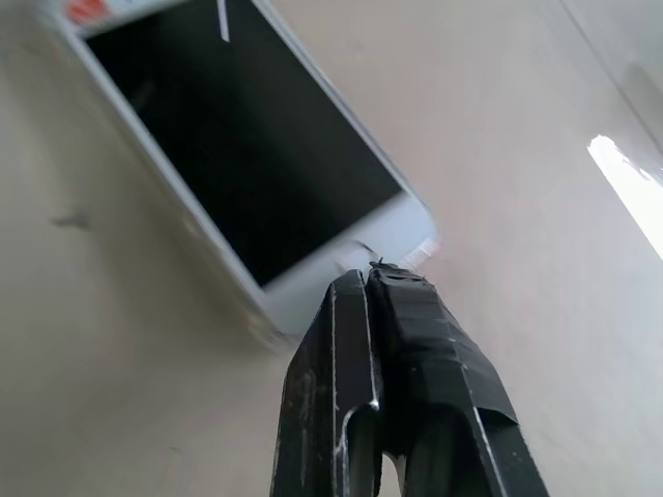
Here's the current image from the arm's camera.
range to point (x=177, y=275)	4.2 in.
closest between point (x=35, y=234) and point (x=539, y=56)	Point (x=35, y=234).
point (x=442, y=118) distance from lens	5.4 in.
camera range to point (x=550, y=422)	4.7 in.
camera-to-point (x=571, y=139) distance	5.9 in.
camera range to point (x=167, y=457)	3.8 in.
